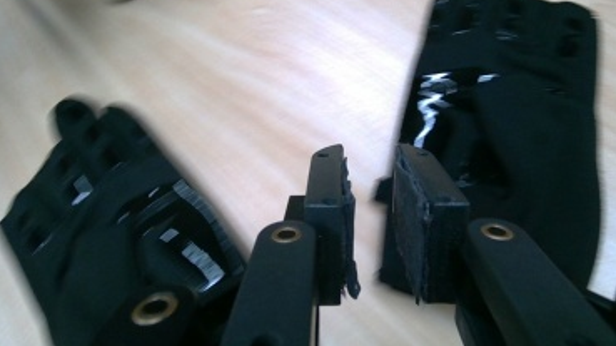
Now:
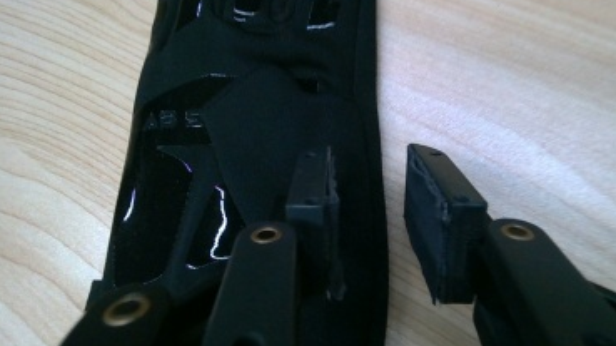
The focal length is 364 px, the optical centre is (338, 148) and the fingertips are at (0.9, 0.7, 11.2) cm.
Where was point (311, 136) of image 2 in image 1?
[555, 125]
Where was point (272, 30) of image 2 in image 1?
[529, 51]
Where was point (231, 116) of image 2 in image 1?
[494, 97]
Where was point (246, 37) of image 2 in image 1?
[509, 50]
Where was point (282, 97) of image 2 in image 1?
[535, 95]
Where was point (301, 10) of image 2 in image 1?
[550, 43]
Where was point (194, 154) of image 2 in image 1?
[459, 115]
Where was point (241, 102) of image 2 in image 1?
[503, 91]
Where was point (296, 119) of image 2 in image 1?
[544, 112]
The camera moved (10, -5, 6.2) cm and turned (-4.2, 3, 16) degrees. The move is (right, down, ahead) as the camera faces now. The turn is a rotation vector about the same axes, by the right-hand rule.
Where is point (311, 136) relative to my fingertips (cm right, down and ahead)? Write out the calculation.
Same point in image 1: (555, 125)
Lens distortion: small
Corrected for the turn = (555, 125) rotated by (4.2, -3, -16) degrees = (515, 44)
Parallax in x = 515 - 311 = 204 px
Pixels from centre = 515 - 338 = 177 px
Depth = (focal length * move right - pixels from centre * move ahead) / parallax = (364 * 10 - 177 * 6.2) / 204 = (3640 - 1097.4) / 204 = 2542.6 / 204 = 12.5 cm
Right of the camera = (x - centre x) * depth / focal length = (311 - 338) * 12.5 / 364 = -0.9 cm
Down from the camera = (y - centre y) * depth / focal length = (136 - 148) * 12.5 / 364 = -0.4 cm
Offset = (right, down, depth) - fingertips = (-0.9, -0.4, 12.5) - (0.9, 0.7, 11.2) = (-1.8, -1.1, 1.3) cm
Is that point where the fingertips would close? no
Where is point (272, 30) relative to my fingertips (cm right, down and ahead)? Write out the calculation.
Same point in image 1: (529, 51)
Lens distortion: small
Corrected for the turn = (529, 51) rotated by (4.2, -3, -16) degrees = (473, -22)
Parallax in x = 473 - 272 = 201 px
Pixels from centre = 473 - 338 = 135 px
Depth = (focal length * move right - pixels from centre * move ahead) / parallax = (364 * 10 - 135 * 6.2) / 201 = (3640 - 837) / 201 = 2803 / 201 = 13.9 cm
Right of the camera = (x - centre x) * depth / focal length = (272 - 338) * 13.9 / 364 = -2.5 cm
Down from the camera = (y - centre y) * depth / focal length = (30 - 148) * 13.9 / 364 = -4.5 cm
Offset = (right, down, depth) - fingertips = (-2.5, -4.5, 13.9) - (0.9, 0.7, 11.2) = (-3.4, -5.2, 2.7) cm
Is that point where the fingertips would close? no
